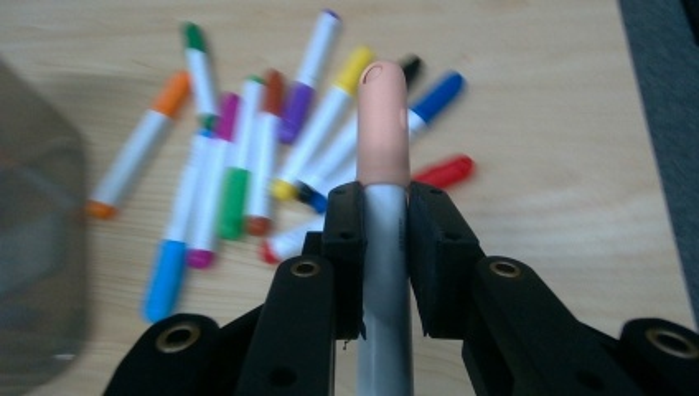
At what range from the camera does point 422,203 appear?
0.09 meters

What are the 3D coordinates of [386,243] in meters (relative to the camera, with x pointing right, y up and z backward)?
(0.010, -0.012, -0.094)

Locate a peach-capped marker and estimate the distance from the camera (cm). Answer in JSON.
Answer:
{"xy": [383, 141], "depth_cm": 11.1}

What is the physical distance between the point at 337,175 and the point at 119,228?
0.522 feet

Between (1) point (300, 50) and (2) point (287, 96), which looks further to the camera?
(1) point (300, 50)

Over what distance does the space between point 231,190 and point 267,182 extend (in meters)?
0.02

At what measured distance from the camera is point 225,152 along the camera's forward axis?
9.75 inches

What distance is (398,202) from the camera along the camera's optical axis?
10.0 cm

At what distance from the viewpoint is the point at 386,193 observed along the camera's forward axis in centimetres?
10.0

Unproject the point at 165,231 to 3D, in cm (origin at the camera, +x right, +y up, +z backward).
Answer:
(-12.4, -2.3, -24.1)

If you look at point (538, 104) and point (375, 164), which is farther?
point (538, 104)

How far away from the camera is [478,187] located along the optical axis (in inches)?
8.55

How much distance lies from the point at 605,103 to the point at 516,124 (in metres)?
0.06

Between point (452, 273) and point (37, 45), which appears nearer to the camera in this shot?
point (452, 273)

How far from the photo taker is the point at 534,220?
202 mm

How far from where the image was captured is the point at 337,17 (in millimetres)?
301

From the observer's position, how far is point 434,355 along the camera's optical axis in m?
0.18

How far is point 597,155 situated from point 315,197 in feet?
0.56
